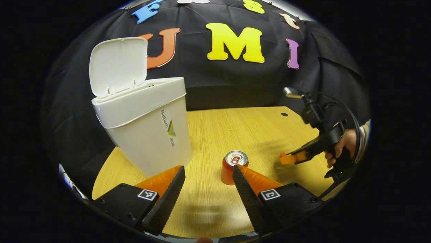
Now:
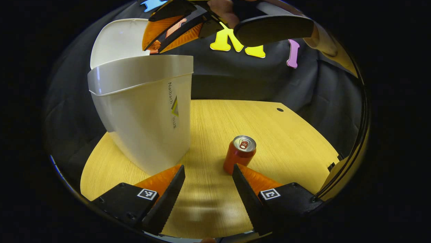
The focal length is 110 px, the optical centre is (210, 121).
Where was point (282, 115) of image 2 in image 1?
[286, 120]
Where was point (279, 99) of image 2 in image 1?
[284, 102]
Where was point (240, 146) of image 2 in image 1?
[232, 161]
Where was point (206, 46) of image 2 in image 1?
[203, 57]
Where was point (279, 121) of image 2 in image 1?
[282, 127]
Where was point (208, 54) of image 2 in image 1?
[206, 64]
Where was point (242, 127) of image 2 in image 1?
[244, 136]
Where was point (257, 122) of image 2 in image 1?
[259, 130]
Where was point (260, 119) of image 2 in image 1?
[262, 127]
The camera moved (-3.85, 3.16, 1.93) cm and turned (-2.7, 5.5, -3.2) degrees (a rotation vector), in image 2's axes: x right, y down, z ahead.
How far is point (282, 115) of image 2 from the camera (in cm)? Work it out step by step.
In image 1: (286, 120)
Lens distortion: too large to triangulate
Estimated depth ~ 54.9 cm
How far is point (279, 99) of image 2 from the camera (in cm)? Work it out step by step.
In image 1: (284, 102)
Lens distortion: too large to triangulate
Estimated depth ~ 69.3 cm
